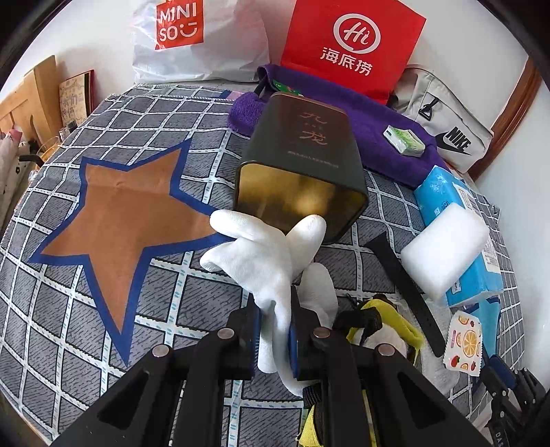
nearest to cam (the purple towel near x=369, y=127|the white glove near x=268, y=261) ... white glove
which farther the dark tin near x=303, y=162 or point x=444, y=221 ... point x=444, y=221
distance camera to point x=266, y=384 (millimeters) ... 102
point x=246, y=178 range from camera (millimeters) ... 117
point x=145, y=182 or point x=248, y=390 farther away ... point x=145, y=182
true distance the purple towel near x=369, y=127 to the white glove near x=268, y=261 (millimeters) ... 318
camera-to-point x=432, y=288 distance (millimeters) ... 124
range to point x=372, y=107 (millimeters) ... 314
